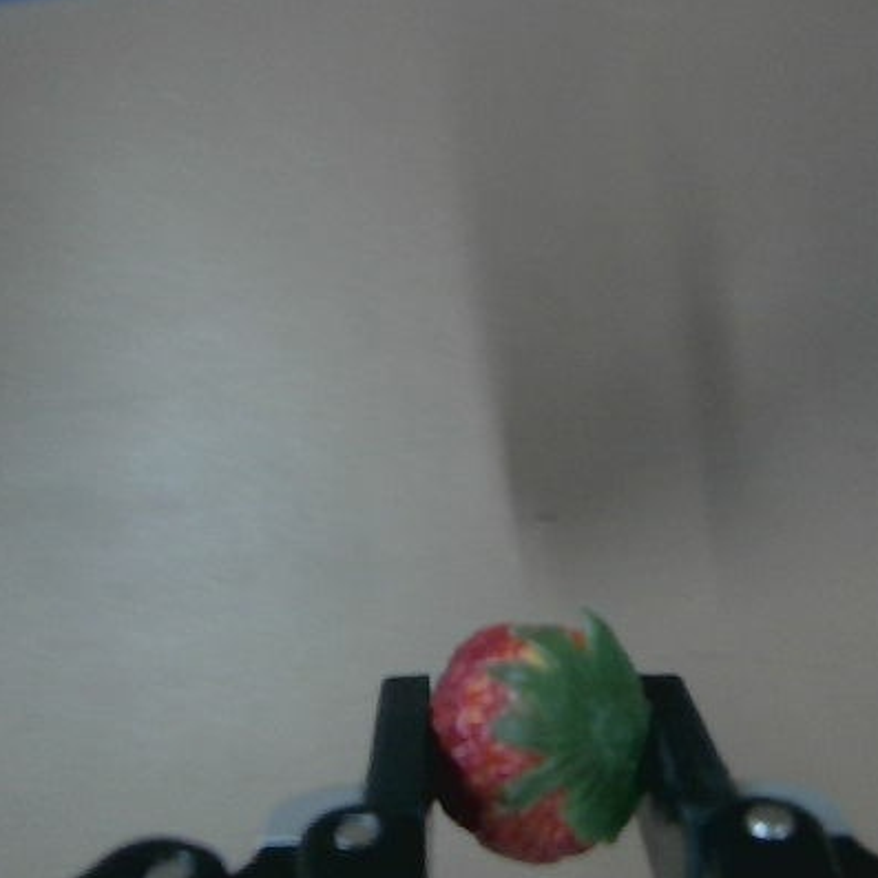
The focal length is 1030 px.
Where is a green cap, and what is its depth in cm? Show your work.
Position in the image: (540, 735)
Endpoints: (568, 632), (575, 833)
Span in the image = √((575 − 568)² + (833 − 632)²) = 201 px
Real span ≈ 2.6 cm
Distance from the camera = focal length × real span ÷ span in the image = 1030 × 2.6 ÷ 201 = 13.3 cm
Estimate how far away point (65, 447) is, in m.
0.21
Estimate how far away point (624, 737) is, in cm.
14.1
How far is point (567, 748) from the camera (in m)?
0.14
